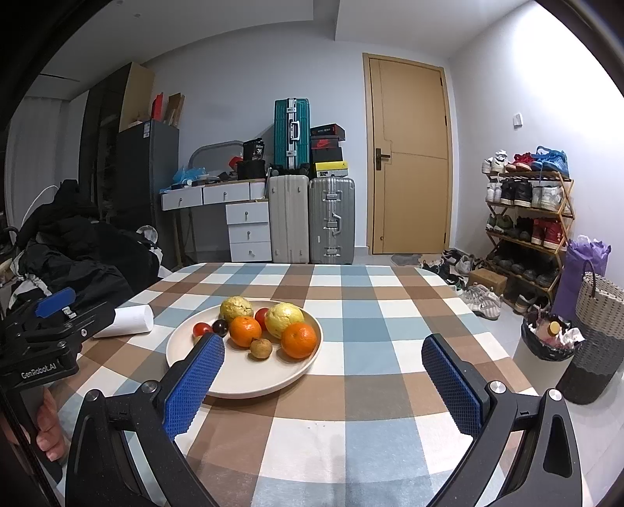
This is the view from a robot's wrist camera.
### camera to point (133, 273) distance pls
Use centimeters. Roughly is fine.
Around 65 centimeters.

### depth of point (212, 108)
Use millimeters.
Around 2152 millimeters.

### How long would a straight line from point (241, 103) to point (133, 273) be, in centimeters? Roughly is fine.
Around 250 centimeters.

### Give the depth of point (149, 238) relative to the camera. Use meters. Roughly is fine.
Around 0.98 meters.

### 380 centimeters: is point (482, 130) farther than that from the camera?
No.

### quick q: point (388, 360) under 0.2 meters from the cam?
No.

